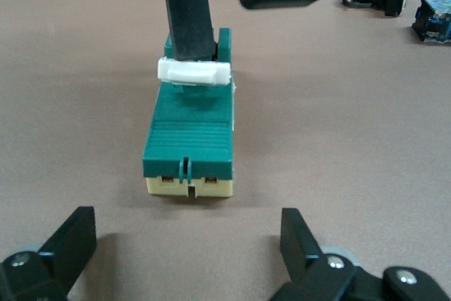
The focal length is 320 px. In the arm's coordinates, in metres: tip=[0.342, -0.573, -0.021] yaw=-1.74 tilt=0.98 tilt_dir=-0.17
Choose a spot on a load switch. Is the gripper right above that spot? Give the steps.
Load switch: at (189, 140)
Going straight down, the gripper lands at: (187, 227)
Offset right in the image ≈ 0.002 m
Offset up in the image ≈ 0.023 m
Image right, in the arm's axes = (cos(yaw), sin(yaw)) = (cos(-1.74), sin(-1.74)) = (-0.168, -0.986)
Image up, in the arm's axes = (-sin(yaw), cos(yaw)) = (0.986, -0.168)
Move = offset right × image right + offset up × image up = 0.002 × (-0.168, -0.986) + 0.023 × (0.986, -0.168) = (0.022, -0.006) m
Target = tip + move = (0.342, -0.573) + (0.022, -0.006) = (0.364, -0.579) m
Distance to move = √(0.022² + (-0.006)²) = 0.023 m
Lined up (within 0.02 m)? 0.023 ≥ 0.02, so no
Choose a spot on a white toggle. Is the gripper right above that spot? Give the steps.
White toggle: at (192, 71)
Going straight down, the gripper lands at: (187, 227)
Offset right in the image ≈ 0.004 m
Offset up in the image ≈ 0.052 m
Image right, in the arm's axes = (cos(yaw), sin(yaw)) = (cos(-1.74), sin(-1.74)) = (-0.168, -0.986)
Image up, in the arm's axes = (-sin(yaw), cos(yaw)) = (0.986, -0.168)
Move = offset right × image right + offset up × image up = 0.004 × (-0.168, -0.986) + 0.052 × (0.986, -0.168) = (0.051, -0.013) m
Target = tip + move = (0.342, -0.573) + (0.051, -0.013) = (0.393, -0.586) m
Distance to move = √(0.051² + (-0.013)²) = 0.053 m
Lined up (within 0.02 m)? 0.053 ≥ 0.02, so no
